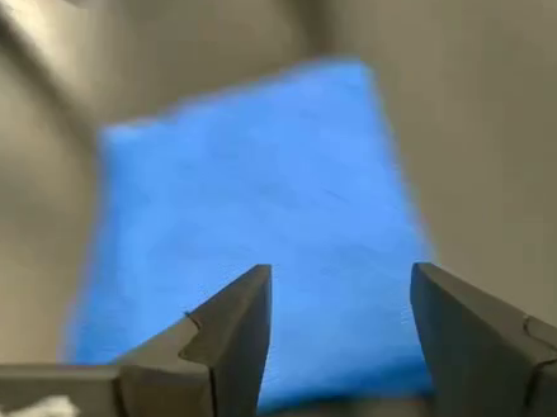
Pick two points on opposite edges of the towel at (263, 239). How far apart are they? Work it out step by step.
Actual span ~ 15.8 cm
Edge pixels: (89, 261), (417, 221)
Apparent span = sqrt((417 - 89)**2 + (261 - 221)**2) = 330 px
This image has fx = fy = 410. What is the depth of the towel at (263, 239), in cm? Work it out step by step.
Depth = focal length * actual span / apparent span = 410 * 15.8 / 330 = 19.6 cm
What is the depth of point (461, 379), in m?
0.080
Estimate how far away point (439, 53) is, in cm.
22.1
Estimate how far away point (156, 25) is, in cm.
30.2
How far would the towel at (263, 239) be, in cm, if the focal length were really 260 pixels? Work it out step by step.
Depth = focal length * actual span / apparent span = 260 * 15.8 / 330 = 12.4 cm
